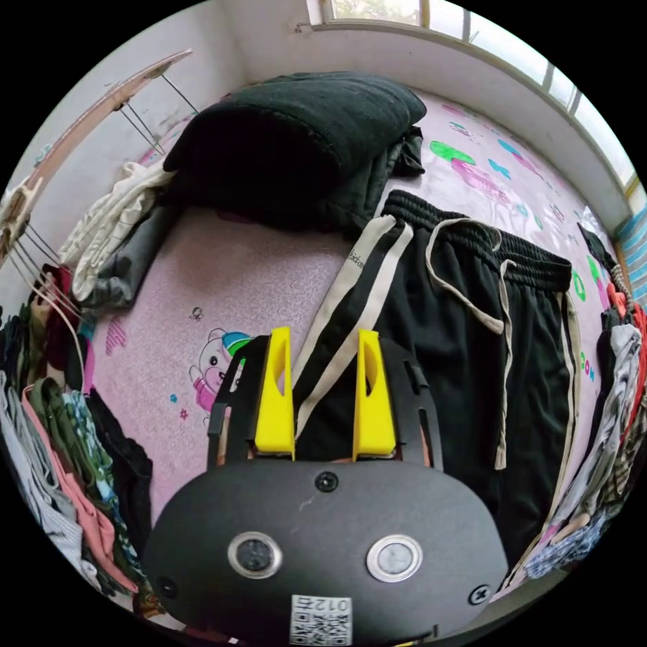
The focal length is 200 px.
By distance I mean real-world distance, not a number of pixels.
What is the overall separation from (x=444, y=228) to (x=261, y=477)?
31.7 cm

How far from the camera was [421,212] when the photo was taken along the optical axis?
0.773ft

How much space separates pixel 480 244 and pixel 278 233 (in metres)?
0.28

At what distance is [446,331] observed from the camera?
19.5cm

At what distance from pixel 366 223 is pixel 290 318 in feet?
0.48

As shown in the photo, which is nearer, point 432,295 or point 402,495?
point 402,495

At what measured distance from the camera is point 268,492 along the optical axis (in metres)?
0.04

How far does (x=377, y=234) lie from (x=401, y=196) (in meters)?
0.09

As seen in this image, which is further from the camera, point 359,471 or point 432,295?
point 432,295

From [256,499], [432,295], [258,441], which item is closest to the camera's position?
[256,499]

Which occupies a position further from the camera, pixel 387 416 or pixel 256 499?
pixel 387 416

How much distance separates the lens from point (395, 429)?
64 mm

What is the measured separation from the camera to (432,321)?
0.658ft

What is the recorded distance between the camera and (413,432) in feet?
0.20

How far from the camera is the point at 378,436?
0.06 metres

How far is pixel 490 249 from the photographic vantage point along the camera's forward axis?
218mm

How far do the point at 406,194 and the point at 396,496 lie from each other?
0.32 meters

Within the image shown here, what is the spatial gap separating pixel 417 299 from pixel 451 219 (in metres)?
0.15

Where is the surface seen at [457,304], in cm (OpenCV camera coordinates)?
(16.0, -2.3, 20.2)

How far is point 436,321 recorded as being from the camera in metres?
0.20

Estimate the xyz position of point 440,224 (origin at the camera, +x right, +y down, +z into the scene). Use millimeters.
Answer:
(160, -136, 223)

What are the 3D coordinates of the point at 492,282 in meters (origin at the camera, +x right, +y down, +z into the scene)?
(0.230, -0.057, 0.205)

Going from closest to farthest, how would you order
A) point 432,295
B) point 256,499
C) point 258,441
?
point 256,499 → point 258,441 → point 432,295
